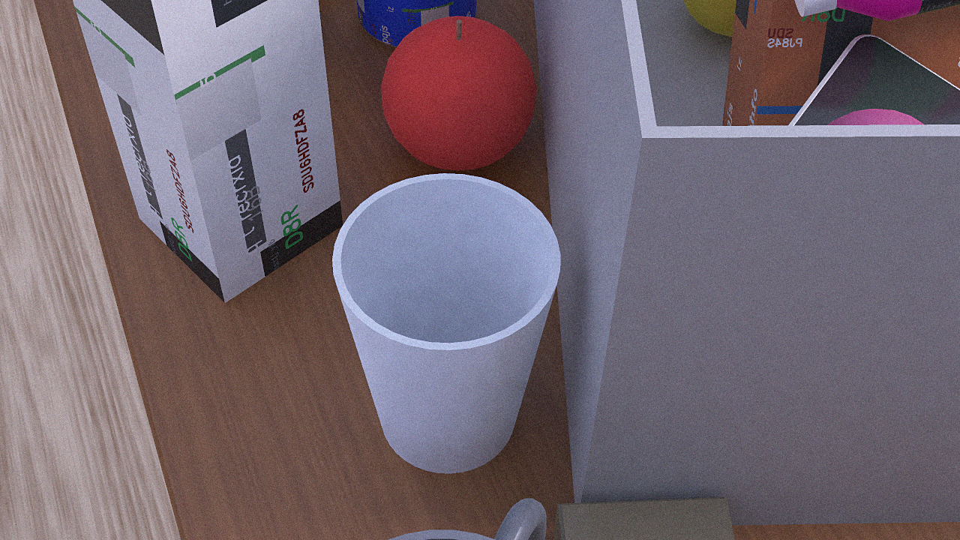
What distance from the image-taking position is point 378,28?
65.8 cm

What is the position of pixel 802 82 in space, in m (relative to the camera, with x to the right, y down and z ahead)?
(0.143, -0.083, 0.540)

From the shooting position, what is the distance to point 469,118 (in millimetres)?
562

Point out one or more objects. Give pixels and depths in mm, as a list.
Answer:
- cup [447,291]: 504 mm

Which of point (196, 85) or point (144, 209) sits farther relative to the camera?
point (144, 209)

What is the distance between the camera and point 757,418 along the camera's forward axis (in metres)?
0.427

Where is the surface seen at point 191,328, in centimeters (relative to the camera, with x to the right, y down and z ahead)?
(-13.0, 2.6, 54.7)

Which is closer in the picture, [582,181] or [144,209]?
[582,181]

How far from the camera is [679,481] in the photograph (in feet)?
1.514

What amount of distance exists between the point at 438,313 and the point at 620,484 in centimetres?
10.8

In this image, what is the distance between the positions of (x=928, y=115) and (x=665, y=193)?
228 mm

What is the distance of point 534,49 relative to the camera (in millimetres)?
669

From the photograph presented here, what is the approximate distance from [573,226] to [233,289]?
0.164m

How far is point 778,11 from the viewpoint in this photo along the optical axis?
523 mm

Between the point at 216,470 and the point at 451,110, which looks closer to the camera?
the point at 216,470

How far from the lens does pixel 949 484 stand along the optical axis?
0.468 metres

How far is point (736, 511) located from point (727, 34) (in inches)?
11.20

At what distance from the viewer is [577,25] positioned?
0.467 metres
